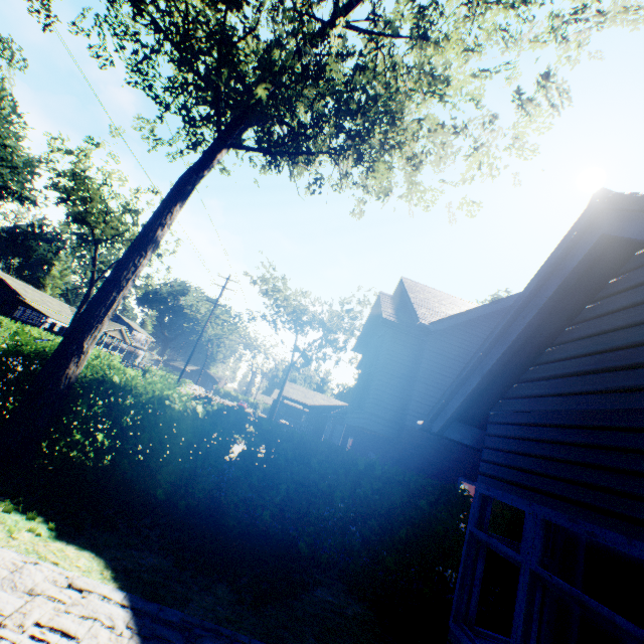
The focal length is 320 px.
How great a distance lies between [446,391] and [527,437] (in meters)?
1.13

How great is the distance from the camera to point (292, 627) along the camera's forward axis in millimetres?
4324

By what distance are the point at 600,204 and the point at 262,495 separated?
6749mm

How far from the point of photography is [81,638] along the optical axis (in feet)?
9.98

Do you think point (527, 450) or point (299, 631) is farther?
point (299, 631)

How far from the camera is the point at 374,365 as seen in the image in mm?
12875

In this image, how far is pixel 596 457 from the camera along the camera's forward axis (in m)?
2.77

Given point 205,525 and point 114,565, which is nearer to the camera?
point 114,565

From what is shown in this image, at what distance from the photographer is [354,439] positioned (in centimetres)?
1659

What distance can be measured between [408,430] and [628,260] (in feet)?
27.6

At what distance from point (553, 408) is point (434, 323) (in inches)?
309

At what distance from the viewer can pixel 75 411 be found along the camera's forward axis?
21.0ft

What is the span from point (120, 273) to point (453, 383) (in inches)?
281

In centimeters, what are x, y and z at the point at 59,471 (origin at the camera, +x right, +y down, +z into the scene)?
(-524, 299, 643)

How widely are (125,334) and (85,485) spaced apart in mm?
60343

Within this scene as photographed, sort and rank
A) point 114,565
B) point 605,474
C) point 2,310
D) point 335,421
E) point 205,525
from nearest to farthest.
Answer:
point 605,474 < point 114,565 < point 205,525 < point 335,421 < point 2,310

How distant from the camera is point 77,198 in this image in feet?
110

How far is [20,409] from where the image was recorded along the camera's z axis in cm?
608

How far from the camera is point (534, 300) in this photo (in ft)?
11.5

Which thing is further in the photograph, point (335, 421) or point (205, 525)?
point (335, 421)

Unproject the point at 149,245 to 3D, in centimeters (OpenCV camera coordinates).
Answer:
(-406, -181, 757)

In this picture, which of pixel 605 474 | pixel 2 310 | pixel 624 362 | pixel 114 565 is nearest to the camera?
pixel 605 474

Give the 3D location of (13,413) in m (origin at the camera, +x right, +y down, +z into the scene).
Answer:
(-5.87, 1.73, 6.13)
